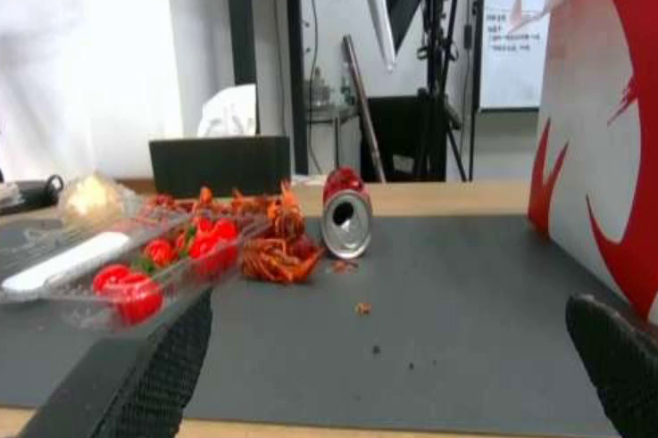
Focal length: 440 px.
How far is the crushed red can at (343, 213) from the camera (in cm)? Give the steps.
True size ≈ 5.2 cm
Endpoints: (322, 213), (372, 213)
Apparent size = 372 − 322 = 50 px
Depth = focal length × true size / apparent size = 440 × 5.2 / 50 = 45.8 cm
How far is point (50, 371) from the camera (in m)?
0.288
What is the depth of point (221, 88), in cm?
102.2
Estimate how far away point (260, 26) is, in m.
1.086
